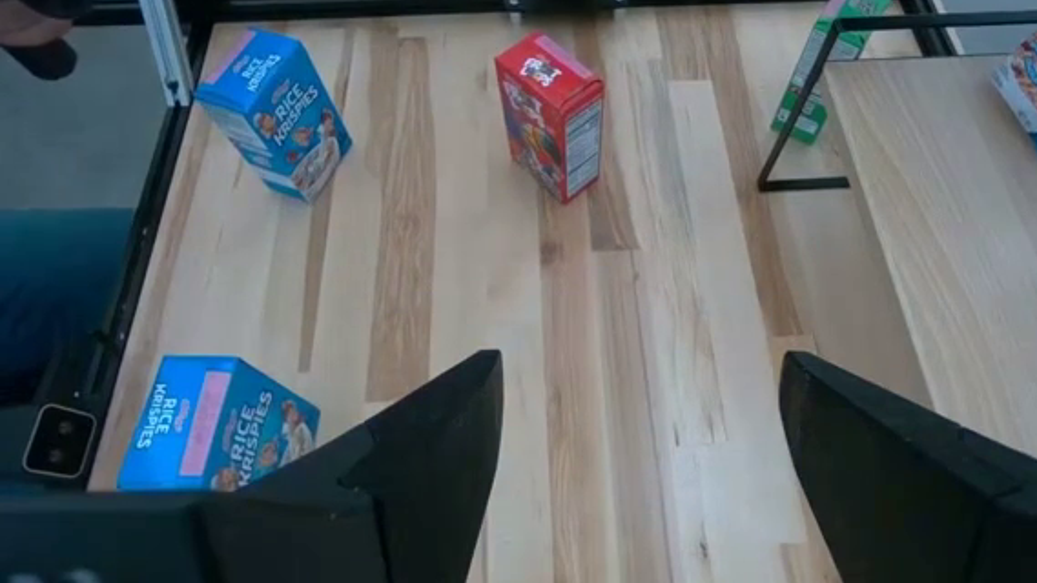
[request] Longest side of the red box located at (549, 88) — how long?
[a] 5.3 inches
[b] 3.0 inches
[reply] a
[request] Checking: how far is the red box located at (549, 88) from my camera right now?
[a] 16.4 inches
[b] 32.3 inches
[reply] a
